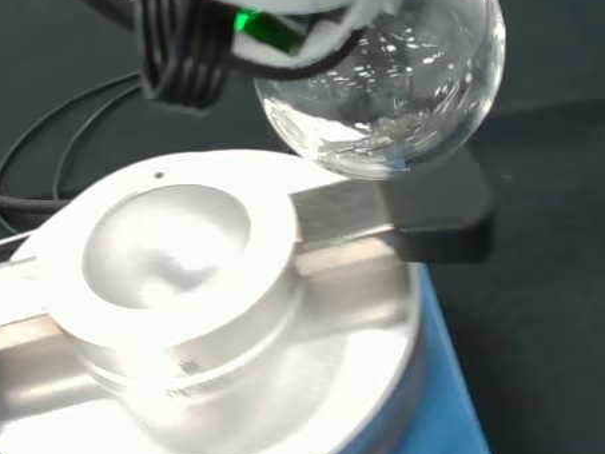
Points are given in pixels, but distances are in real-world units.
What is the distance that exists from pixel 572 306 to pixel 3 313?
232mm

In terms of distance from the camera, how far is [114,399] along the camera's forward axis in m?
0.238

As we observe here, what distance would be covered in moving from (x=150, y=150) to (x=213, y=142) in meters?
0.036

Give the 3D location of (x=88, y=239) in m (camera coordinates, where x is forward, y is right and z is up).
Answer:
(0.247, -0.064, -0.004)

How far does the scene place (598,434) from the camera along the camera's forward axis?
12.10 inches

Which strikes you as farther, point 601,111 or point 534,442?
point 601,111

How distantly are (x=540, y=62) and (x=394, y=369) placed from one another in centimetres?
29.6

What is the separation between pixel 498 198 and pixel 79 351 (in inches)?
9.28

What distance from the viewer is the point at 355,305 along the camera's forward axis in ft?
0.818

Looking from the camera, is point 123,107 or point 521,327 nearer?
point 521,327

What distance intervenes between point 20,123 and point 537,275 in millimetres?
317

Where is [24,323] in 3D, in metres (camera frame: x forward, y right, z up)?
(0.235, -0.079, -0.028)

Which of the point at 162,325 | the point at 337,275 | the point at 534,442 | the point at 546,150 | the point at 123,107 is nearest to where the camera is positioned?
the point at 162,325

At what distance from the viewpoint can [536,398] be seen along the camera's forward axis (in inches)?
12.64

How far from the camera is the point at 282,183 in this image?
268 mm

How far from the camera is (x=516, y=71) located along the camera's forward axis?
1.537 ft

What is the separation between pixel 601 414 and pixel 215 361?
6.60 inches

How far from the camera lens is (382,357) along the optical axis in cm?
23.5

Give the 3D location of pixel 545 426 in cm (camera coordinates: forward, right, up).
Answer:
(31.2, 9.3, -7.7)

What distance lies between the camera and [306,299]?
248mm

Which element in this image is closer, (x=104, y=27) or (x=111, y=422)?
(x=111, y=422)

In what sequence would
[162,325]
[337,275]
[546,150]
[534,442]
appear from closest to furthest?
[162,325], [337,275], [534,442], [546,150]

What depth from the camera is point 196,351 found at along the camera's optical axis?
0.222 m
